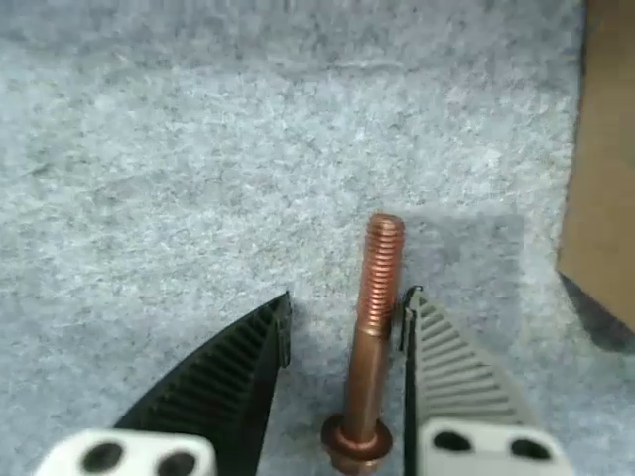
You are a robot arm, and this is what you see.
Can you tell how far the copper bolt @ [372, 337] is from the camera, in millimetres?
118 millimetres
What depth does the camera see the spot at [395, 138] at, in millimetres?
108 millimetres
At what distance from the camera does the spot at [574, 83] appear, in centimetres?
10.4 centimetres
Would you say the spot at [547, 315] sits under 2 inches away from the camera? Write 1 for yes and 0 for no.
0
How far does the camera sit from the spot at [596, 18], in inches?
3.8 inches
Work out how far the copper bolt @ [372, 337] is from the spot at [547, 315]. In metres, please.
0.049 metres
